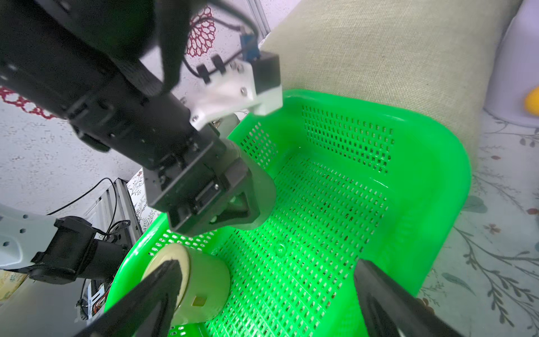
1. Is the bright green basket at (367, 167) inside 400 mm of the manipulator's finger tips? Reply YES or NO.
YES
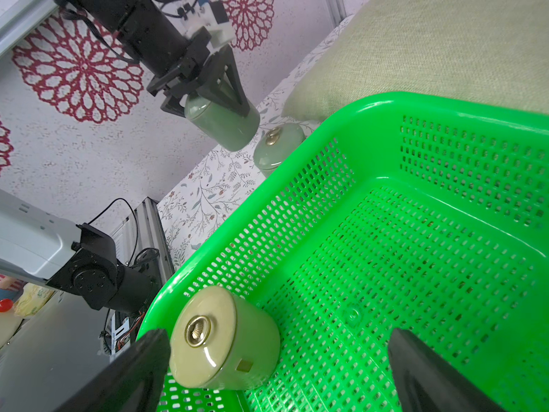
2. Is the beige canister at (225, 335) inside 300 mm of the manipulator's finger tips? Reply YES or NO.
YES
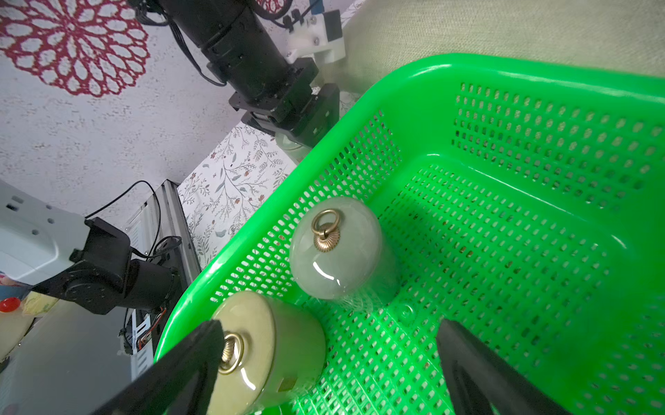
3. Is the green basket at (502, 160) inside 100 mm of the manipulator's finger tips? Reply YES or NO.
NO
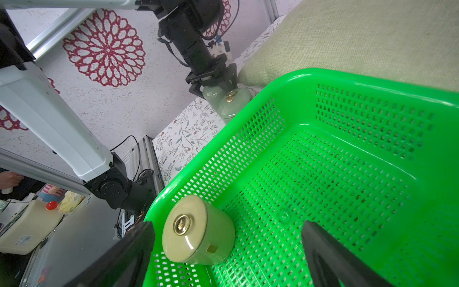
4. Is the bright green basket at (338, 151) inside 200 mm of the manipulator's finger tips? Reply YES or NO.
NO
